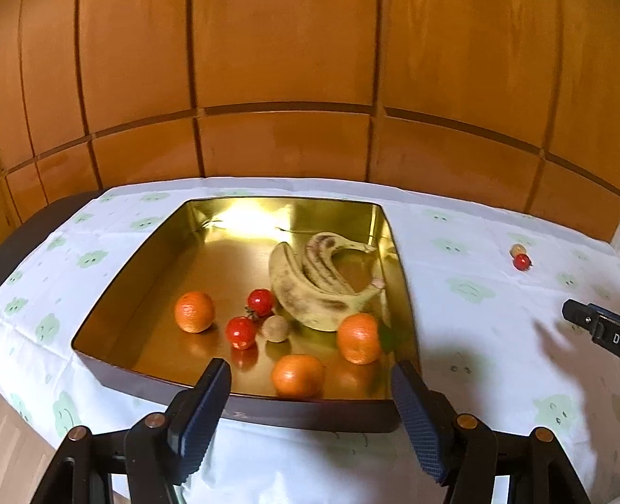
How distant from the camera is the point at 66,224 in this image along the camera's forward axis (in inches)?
19.33

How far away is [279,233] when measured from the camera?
0.402 metres

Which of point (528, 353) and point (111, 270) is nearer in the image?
point (528, 353)

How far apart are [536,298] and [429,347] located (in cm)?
21.8

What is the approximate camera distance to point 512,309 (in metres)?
0.292

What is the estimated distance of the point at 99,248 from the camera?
391 millimetres

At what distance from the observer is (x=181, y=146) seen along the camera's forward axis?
60.0 centimetres

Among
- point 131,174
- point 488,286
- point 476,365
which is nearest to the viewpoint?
point 476,365

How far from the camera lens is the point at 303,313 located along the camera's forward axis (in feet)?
0.821

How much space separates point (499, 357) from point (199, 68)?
0.708m

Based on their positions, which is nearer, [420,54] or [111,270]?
[111,270]

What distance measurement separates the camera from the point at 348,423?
16.5cm

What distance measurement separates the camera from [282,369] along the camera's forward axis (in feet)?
0.624

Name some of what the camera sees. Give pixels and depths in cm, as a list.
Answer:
- dark tin (312,411): 15.6 cm

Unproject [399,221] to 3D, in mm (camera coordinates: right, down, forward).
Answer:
(145, -51, 449)

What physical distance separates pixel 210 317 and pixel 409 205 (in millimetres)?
400

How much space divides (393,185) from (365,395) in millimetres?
476

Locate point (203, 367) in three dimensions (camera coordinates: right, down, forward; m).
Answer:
(-0.094, 0.099, 0.224)
